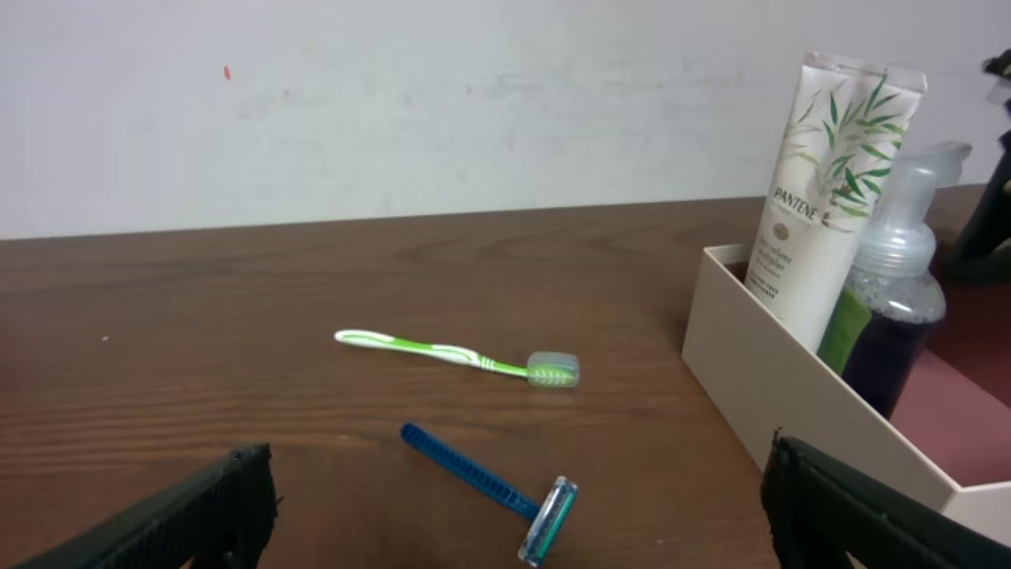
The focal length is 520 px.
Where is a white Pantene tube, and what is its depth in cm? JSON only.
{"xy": [858, 97], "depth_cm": 23.4}
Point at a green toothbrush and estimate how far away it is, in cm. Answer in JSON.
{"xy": [553, 369], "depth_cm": 35.5}
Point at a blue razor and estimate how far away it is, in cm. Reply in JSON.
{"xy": [548, 514], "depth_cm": 25.8}
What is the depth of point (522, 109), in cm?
56.1
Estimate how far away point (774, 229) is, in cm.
27.8
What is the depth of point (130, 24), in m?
0.475
